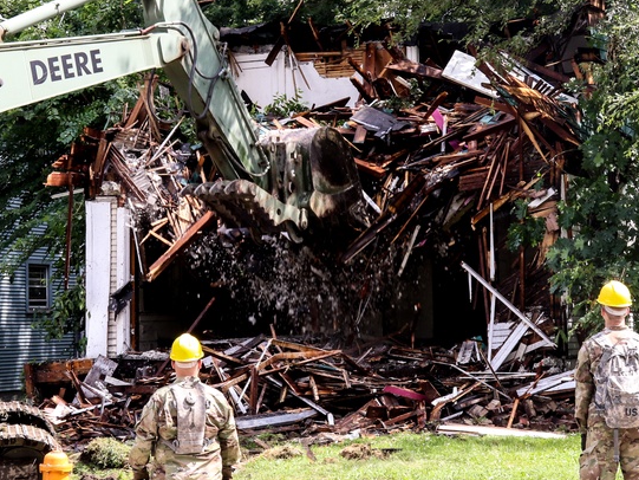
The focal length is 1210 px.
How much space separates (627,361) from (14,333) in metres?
21.6

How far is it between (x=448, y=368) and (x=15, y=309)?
13.5 meters

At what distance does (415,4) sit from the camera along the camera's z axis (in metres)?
17.5

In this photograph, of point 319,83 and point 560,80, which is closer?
point 560,80

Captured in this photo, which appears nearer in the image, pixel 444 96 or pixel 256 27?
pixel 444 96

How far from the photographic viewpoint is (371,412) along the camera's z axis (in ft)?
52.4

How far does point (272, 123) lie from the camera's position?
1992 cm

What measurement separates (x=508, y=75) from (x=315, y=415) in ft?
18.0

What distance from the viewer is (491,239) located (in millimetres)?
17978

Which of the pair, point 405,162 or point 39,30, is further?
point 39,30

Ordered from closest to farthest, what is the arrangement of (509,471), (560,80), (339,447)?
(509,471) → (339,447) → (560,80)

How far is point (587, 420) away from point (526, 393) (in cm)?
826

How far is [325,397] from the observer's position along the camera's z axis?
16.2m

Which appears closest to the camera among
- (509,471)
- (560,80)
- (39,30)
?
(509,471)

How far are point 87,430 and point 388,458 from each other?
4.64m

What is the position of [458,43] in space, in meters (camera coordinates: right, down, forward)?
(2.43, -3.43, 21.04)

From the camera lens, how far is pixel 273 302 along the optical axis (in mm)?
19699

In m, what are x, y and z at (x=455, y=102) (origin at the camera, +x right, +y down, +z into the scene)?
(2.24, -2.27, 19.87)

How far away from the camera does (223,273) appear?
64.8 feet

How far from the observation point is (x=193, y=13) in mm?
15238

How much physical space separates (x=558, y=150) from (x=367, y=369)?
3994 mm

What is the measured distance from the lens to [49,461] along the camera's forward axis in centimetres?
917

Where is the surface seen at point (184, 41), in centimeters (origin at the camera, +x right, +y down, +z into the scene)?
(-166, -244, 1483)
